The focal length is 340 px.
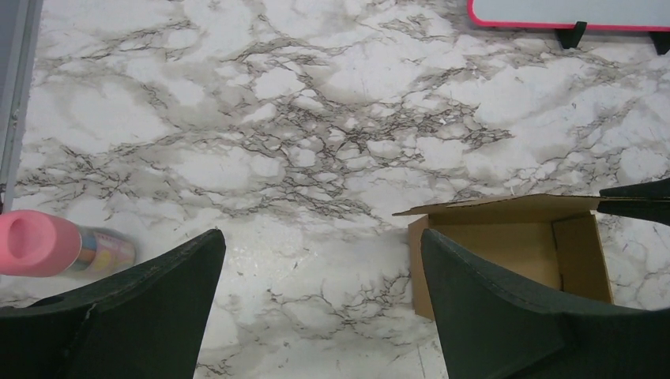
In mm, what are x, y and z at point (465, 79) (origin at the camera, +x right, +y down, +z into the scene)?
(162, -145, 432)

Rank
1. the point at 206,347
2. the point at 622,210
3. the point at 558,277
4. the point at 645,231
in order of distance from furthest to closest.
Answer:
the point at 645,231, the point at 558,277, the point at 206,347, the point at 622,210

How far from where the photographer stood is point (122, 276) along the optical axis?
9.3cm

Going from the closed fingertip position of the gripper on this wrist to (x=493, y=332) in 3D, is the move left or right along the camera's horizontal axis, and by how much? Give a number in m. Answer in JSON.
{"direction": "right", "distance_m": 0.045}

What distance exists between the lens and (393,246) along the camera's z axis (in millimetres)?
365

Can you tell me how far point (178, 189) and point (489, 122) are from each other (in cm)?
36.7

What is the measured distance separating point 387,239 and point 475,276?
27.6 centimetres

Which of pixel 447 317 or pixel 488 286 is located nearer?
pixel 488 286

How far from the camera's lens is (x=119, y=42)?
1.285 feet

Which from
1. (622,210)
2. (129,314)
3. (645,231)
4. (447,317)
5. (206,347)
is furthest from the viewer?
(645,231)

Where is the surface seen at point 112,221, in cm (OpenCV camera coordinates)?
(-22.6, 2.8, 33.9)

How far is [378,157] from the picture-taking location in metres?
0.39

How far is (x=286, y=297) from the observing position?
0.34m

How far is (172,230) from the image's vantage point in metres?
0.34

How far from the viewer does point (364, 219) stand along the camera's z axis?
1.213ft

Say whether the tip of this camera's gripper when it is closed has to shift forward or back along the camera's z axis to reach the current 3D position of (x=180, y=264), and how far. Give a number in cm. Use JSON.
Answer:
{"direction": "back", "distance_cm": 4.3}

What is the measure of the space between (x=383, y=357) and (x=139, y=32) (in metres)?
0.45

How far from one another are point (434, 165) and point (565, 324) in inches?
13.82

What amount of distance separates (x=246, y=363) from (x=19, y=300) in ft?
0.71

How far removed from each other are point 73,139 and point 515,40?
21.62 inches

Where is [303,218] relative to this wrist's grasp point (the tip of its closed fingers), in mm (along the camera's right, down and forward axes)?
(-29, 7, 213)

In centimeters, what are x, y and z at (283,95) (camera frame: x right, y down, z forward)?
(-6.4, -11.3, 39.7)

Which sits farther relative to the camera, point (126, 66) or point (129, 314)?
point (126, 66)

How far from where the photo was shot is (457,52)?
441mm

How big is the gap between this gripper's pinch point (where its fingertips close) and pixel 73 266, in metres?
0.21

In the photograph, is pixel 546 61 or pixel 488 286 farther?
pixel 546 61

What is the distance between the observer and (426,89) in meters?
0.42
